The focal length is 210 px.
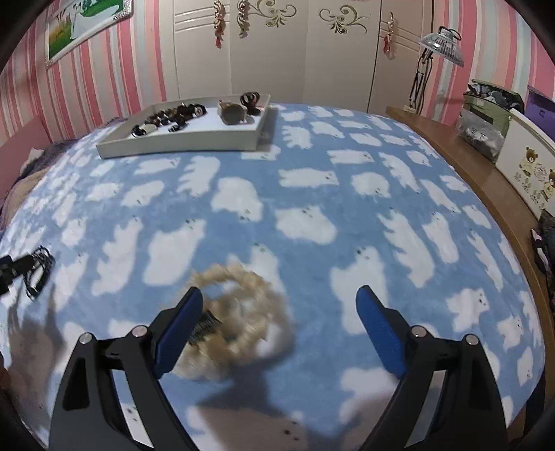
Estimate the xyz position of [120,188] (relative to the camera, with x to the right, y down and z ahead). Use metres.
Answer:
(-0.230, -0.058, 0.245)

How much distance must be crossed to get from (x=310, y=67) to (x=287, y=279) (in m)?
1.207

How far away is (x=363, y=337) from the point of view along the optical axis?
13.6cm

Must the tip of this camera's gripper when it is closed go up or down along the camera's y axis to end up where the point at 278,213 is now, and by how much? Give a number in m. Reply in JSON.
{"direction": "up", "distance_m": 0.051}

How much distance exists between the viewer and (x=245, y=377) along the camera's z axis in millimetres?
116

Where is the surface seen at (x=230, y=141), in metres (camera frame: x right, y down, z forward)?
(-0.070, -0.128, 0.294)

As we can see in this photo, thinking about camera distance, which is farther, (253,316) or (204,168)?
(204,168)

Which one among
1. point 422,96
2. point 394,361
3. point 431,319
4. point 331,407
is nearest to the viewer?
point 394,361

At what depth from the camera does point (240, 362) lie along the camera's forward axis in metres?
0.123

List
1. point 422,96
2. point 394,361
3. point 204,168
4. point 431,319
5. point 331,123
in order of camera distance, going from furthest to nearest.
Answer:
point 422,96, point 331,123, point 204,168, point 431,319, point 394,361

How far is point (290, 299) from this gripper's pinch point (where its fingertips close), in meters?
0.035

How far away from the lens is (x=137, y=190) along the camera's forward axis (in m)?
0.240

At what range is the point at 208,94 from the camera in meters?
1.008

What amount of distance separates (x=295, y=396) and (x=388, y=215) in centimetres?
20.7

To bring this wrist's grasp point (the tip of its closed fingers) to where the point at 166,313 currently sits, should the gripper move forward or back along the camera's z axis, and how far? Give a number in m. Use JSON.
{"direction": "back", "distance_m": 0.049}

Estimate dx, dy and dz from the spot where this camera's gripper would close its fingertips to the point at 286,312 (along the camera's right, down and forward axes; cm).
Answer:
(0.5, 2.6, 2.1)

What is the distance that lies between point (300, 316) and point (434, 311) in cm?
12.6

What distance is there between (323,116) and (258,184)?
0.969 ft

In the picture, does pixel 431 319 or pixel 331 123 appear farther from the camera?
pixel 331 123

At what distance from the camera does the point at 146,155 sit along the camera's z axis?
0.306 m

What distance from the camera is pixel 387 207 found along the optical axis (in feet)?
0.764

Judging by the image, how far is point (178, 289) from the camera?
0.156m

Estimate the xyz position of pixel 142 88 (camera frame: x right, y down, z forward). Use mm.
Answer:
(-1224, -1251, 1326)

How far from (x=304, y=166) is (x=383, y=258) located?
0.163 metres

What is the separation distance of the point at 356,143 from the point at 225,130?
0.738ft

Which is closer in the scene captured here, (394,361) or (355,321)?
(394,361)

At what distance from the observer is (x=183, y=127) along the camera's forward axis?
0.377m
